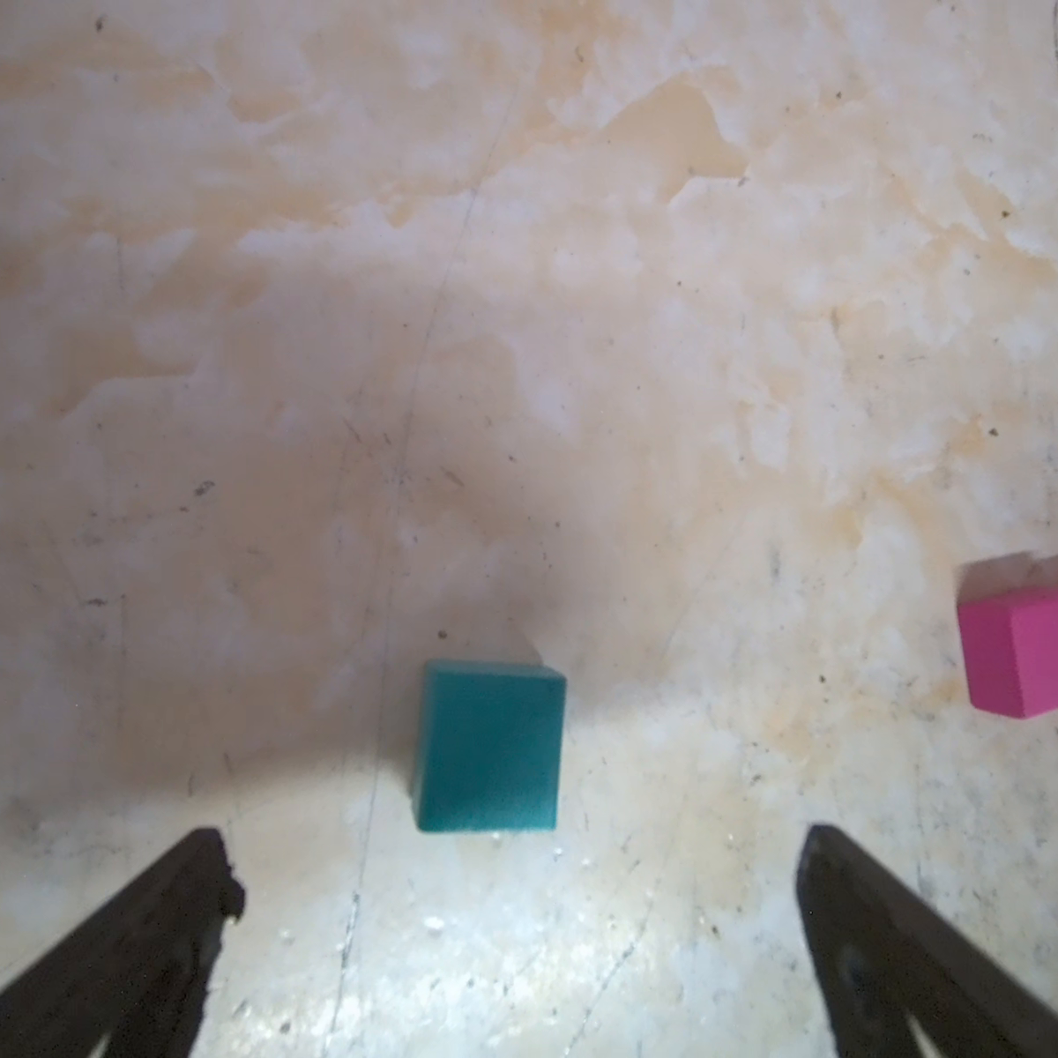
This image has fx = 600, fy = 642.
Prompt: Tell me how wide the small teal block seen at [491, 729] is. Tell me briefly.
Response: 0.030 meters or so.

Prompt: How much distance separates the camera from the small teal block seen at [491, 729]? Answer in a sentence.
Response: It's 0.123 meters away.

